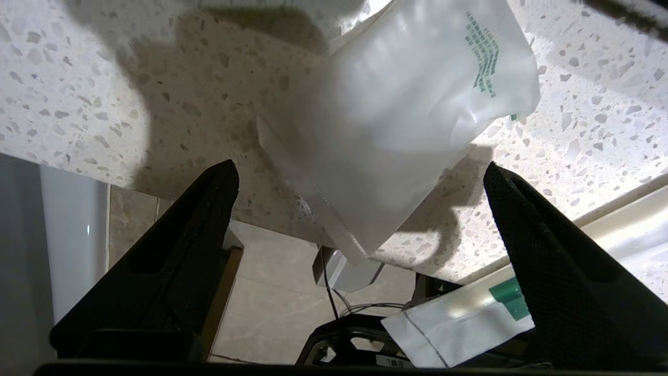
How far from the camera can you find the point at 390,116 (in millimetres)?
123

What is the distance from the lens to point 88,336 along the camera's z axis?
0.061 meters

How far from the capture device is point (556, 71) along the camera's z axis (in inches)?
4.55

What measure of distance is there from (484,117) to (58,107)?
6.00 inches

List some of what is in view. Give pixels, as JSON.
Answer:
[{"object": "clear pouch", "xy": [406, 115]}]

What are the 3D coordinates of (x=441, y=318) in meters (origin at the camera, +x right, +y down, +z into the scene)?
(0.054, 0.066, 0.170)

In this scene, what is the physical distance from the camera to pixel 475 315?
0.165 m

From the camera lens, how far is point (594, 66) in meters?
0.115

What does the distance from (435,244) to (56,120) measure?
0.161m

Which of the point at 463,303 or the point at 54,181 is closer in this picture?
the point at 463,303

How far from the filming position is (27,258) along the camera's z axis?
461mm

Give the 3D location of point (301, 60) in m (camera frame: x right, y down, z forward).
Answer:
(-0.011, -0.043, 0.114)

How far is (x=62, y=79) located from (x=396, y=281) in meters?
1.094

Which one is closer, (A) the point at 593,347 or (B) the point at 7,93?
(A) the point at 593,347

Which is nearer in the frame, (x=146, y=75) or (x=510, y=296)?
(x=146, y=75)

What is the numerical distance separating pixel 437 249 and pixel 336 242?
48 millimetres

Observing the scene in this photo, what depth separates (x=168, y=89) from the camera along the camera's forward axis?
118mm

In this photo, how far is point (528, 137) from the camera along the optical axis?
0.129 metres
